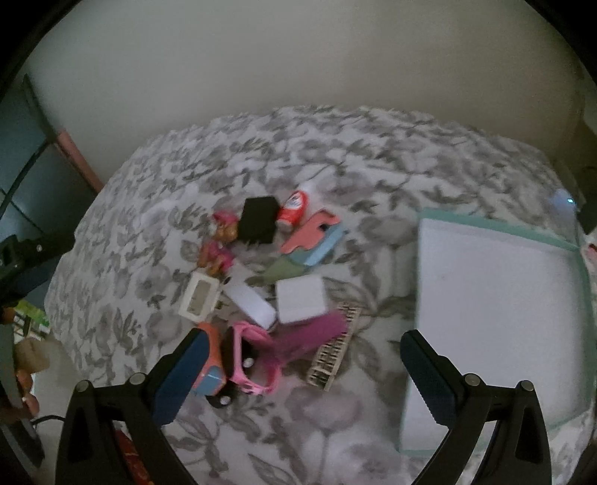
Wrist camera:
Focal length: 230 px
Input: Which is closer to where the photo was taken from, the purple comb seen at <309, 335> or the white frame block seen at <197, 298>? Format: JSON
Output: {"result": "purple comb"}
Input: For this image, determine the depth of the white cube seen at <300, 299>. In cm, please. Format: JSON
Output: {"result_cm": 19.7}
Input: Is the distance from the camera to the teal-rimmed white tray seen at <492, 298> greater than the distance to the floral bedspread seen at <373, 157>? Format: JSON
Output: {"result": false}
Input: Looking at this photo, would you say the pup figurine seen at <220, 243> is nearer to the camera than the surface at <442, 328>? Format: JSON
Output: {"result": false}
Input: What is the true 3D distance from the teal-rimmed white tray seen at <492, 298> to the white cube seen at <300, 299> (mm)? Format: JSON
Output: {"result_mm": 201}
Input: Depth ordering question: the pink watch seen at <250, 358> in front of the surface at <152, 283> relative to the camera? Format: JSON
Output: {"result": true}
